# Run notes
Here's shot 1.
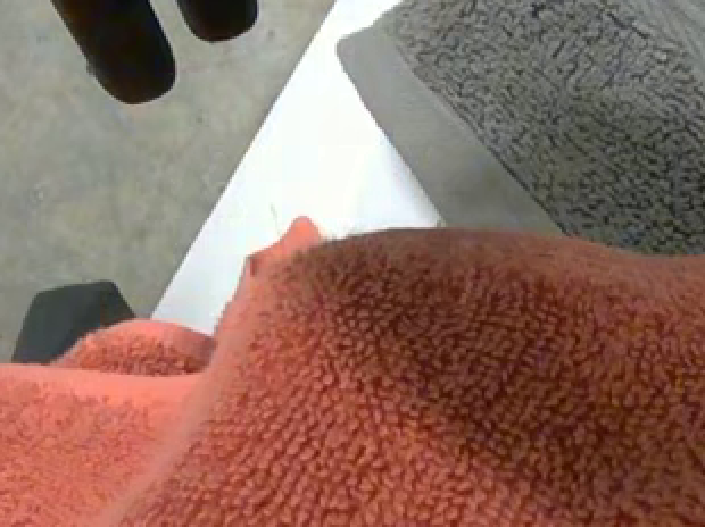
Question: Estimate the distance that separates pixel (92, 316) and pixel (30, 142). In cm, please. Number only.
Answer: 13.8

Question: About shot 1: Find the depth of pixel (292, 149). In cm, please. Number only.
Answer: 48.5

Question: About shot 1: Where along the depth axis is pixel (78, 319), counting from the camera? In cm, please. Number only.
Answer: 43.3

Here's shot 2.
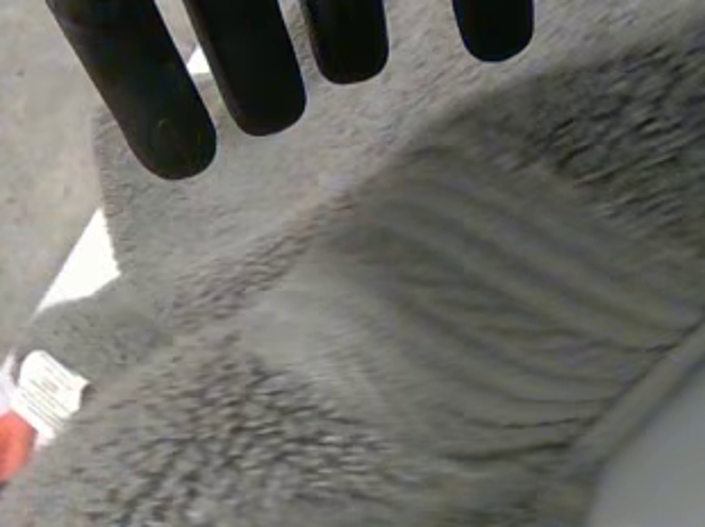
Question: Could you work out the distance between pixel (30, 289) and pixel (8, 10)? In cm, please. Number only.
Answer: 18.8

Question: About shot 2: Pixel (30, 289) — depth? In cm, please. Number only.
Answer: 64.2

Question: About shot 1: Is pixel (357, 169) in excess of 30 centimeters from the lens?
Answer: Yes

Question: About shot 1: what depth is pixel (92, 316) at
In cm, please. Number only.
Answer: 43.6

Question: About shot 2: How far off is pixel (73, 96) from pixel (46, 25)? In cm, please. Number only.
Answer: 4.9

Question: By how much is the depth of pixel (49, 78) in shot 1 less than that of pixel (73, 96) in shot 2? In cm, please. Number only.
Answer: 12.5

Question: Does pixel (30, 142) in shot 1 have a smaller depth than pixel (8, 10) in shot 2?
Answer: Yes

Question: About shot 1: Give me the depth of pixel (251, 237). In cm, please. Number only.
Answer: 46.3

